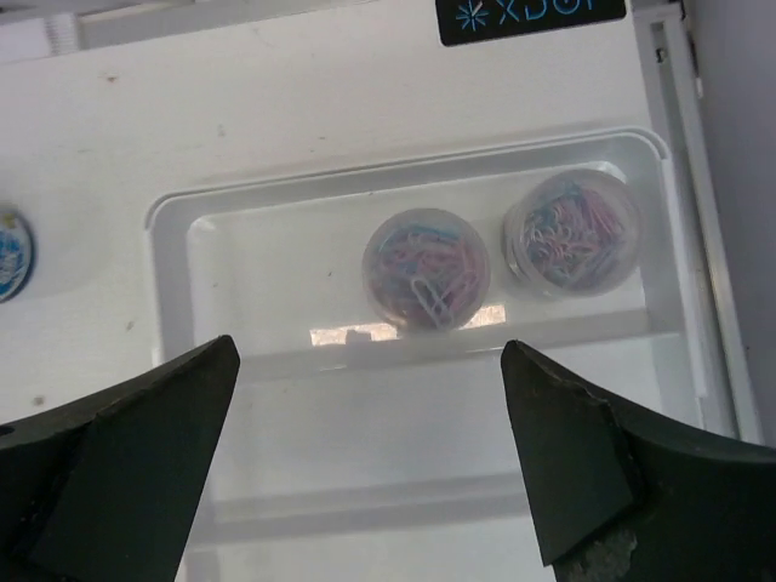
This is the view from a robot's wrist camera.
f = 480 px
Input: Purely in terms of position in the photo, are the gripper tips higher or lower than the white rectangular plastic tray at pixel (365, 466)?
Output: The gripper tips are higher in the photo.
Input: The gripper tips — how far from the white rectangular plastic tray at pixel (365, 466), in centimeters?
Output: My estimate: 14.5 cm.
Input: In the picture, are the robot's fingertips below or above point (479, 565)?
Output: In the picture, the robot's fingertips are above point (479, 565).
